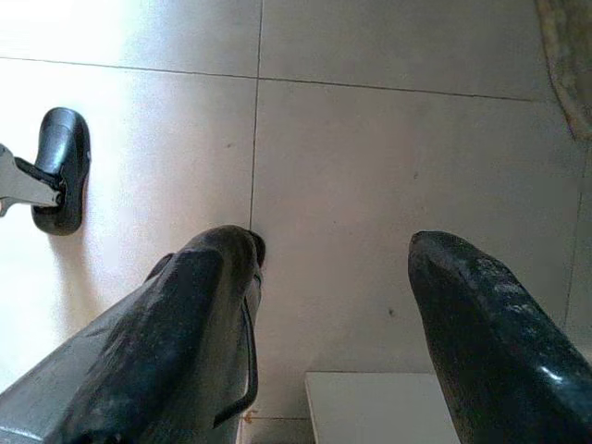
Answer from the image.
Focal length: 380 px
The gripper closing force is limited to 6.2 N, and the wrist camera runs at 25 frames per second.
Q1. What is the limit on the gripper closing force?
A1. 6.2 N

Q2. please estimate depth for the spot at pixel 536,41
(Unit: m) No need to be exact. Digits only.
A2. 0.63

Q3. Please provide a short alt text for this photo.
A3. Two dark gripper fingers extend over a pale tiled floor, with a black-ended grey object at the left.

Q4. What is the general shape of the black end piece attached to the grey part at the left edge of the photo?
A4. An elongated, rounded oval

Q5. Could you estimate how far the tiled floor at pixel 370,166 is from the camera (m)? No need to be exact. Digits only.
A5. 0.62

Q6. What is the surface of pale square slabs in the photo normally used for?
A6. Walking and standing on

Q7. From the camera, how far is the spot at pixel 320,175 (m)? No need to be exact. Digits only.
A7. 0.61

